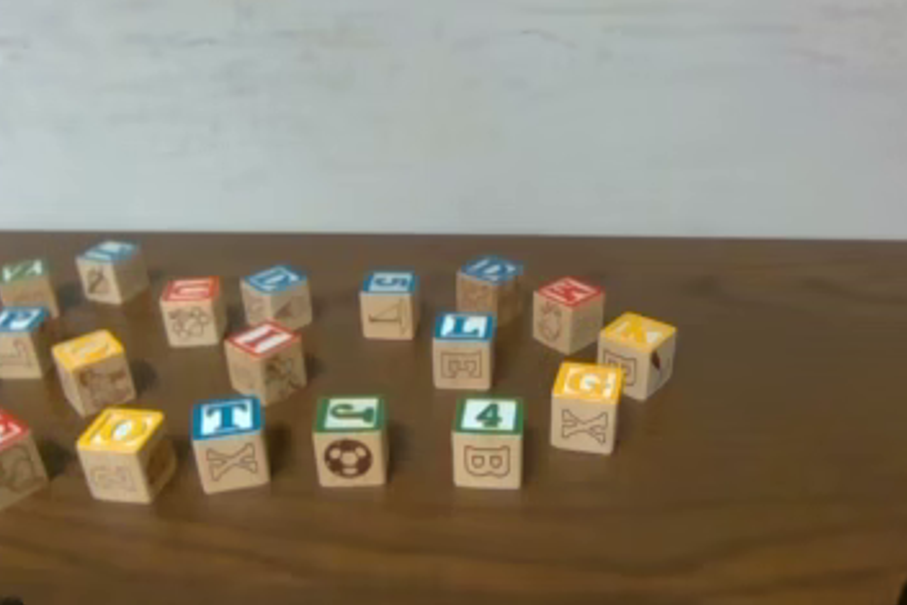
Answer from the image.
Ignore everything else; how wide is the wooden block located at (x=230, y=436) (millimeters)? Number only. 31
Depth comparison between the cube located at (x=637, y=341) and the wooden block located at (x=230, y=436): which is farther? cube
